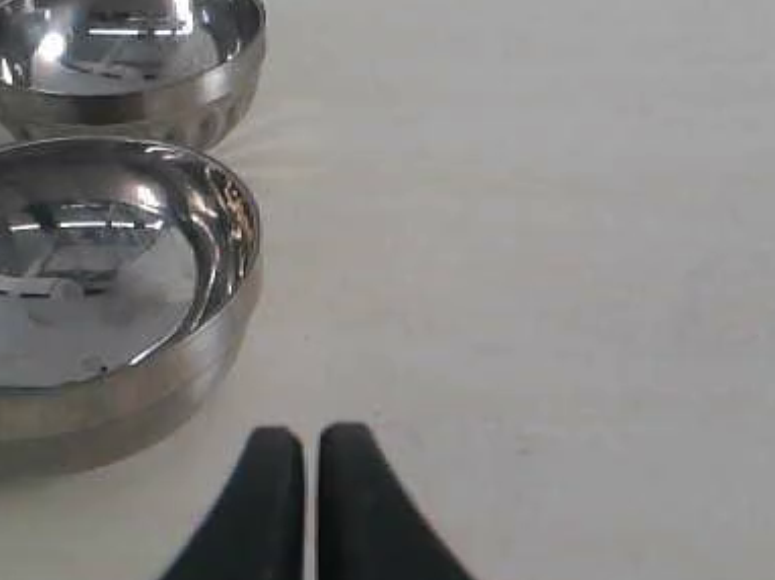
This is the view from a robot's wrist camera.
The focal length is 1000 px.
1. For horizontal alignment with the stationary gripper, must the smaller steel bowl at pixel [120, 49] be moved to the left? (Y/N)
N
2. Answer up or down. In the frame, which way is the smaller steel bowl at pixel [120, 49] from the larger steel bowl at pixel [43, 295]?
Up
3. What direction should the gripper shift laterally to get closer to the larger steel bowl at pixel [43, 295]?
Left
